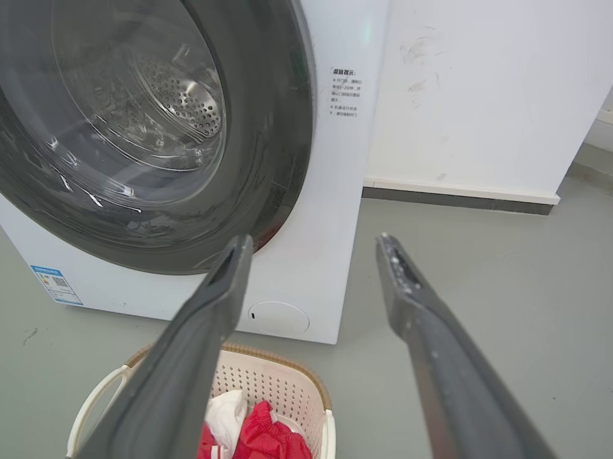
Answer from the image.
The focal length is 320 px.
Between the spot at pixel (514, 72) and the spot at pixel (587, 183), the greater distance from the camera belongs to the spot at pixel (587, 183).
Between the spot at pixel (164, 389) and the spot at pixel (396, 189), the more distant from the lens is the spot at pixel (396, 189).
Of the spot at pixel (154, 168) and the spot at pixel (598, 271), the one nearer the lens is the spot at pixel (154, 168).
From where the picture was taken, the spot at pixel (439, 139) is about 36.9 in away.
